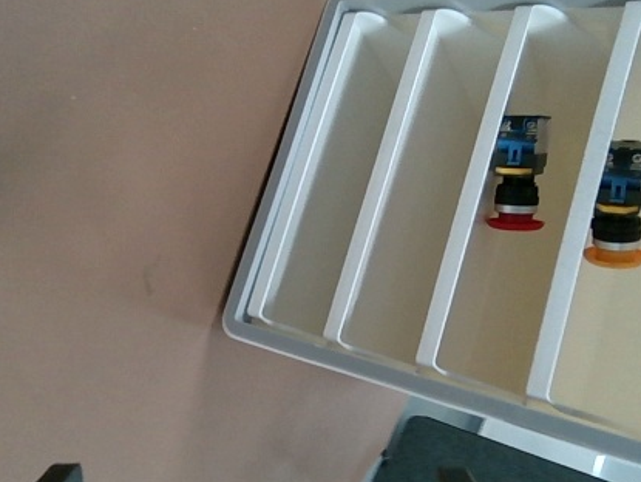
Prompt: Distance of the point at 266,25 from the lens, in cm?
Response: 42.7 cm

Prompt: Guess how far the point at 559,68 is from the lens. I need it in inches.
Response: 16.5 in

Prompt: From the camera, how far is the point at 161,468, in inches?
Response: 16.5 in

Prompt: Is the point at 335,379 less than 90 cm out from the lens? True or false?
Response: true

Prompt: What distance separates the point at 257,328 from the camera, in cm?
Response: 42.1 cm

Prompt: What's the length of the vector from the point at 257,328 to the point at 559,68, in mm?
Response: 274 mm

